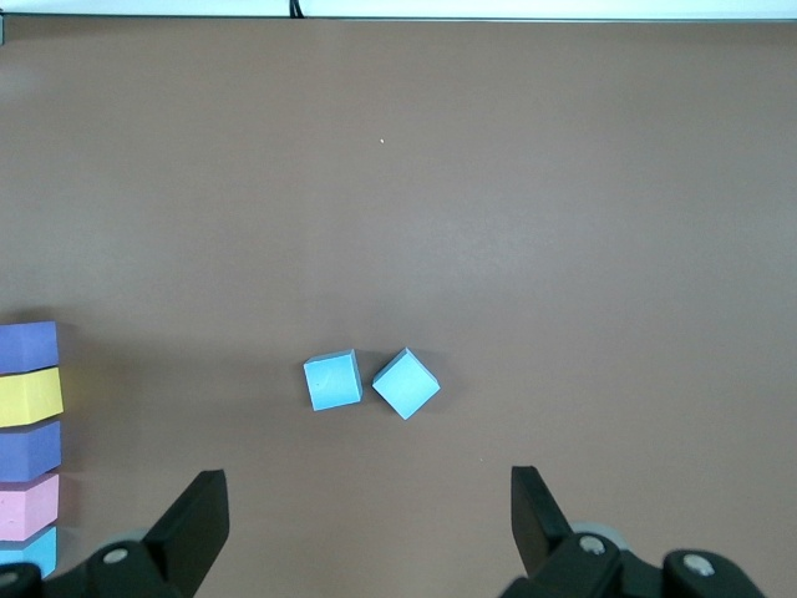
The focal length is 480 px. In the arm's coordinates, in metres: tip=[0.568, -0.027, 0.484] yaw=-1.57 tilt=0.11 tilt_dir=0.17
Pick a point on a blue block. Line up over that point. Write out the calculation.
Blue block: at (405, 383)
Spot straight below the gripper: (397, 341)
Offset right in the image ≈ 0.011 m
Offset up in the image ≈ -0.048 m
Image right, in the arm's axes = (cos(yaw), sin(yaw)) = (cos(-1.57), sin(-1.57)) = (0.001, -1.000)
Image up, in the arm's axes = (-sin(yaw), cos(yaw)) = (1.000, 0.001)
Move = offset right × image right + offset up × image up = 0.011 × (0.001, -1.000) + (-0.048) × (1.000, 0.001) = (-0.048, -0.011) m
New position = tip + move = (0.568, -0.027) + (-0.048, -0.011) = (0.520, -0.038) m
Length of the move = √((-0.048)² + (-0.011)²) = 0.049 m
Lined up to begin with (within 0.02 m)? 0.049 ≥ 0.02, so no
